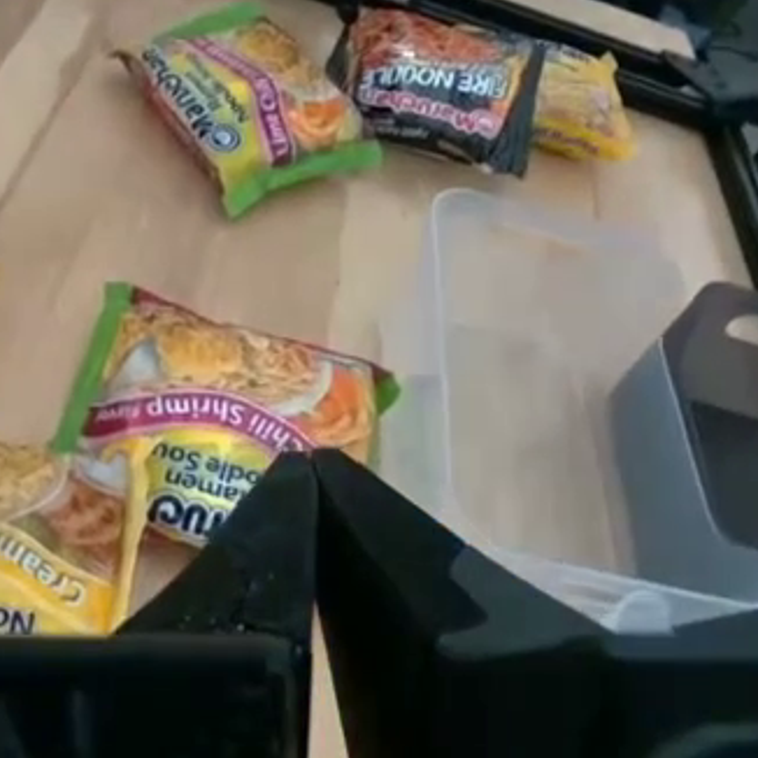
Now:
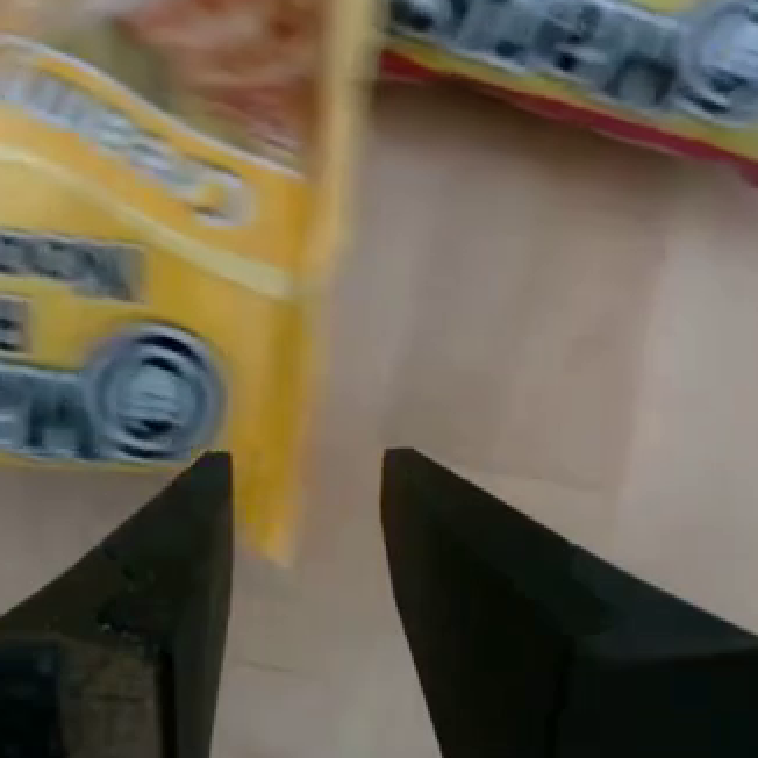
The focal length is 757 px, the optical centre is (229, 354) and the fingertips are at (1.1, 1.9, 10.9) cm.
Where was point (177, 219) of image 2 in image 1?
[54, 601]
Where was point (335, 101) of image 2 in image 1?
[129, 552]
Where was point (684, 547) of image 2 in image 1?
out of view
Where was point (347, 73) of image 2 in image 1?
[135, 541]
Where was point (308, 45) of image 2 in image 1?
[117, 527]
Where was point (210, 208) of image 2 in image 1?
[68, 597]
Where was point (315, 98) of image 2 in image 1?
[120, 551]
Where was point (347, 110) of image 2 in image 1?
[133, 556]
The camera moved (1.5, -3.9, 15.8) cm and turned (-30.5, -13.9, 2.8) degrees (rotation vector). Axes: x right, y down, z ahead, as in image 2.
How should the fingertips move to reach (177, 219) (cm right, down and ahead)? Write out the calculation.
Same point in image 1: (54, 601)
Lens distortion: small
Corrected for the turn = (54, 601) rotated by (30.5, 13.9, -2.8) degrees = (249, 188)
Parallax in x = 249 - 177 = 72 px
Pixels from centre = 249 - 229 = 20 px
Depth = (focal length · move right - pixels from centre · move ahead) / parallax = (757 · 1.5 - 20 · 15.8) / 72 = (1135.5 - 316) / 72 = 819.5 / 72 = 11.4 cm
Right of the camera = (x - centre x) · depth / focal length = (177 - 229) · 11.4 / 757 = -0.8 cm
Down from the camera = (y - centre y) · depth / focal length = (219 - 354) · 11.4 / 757 = -2.0 cm
From the fingertips = (right, down, depth) - fingertips = (-0.8, -2.0, 11.4) - (1.1, 1.9, 10.9) = (-1.9, -3.9, 0.5) cm
Between the fingers? no
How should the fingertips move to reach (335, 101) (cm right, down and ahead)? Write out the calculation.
Same point in image 1: (129, 552)
Lens distortion: small, but there's too little parallax to triangulate reliably
Depth by eye ≈ 11.6 cm
Right of the camera = (x - centre x) · depth / focal length = (335 - 229) · 11.6 / 757 = 1.6 cm
Down from the camera = (y - centre y) · depth / focal length = (101 - 354) · 11.6 / 757 = -3.9 cm
From the fingertips = (right, down, depth) - fingertips = (1.6, -3.9, 11.6) - (1.1, 1.9, 10.9) = (0.5, -5.8, 0.7) cm
Between the fingers? no
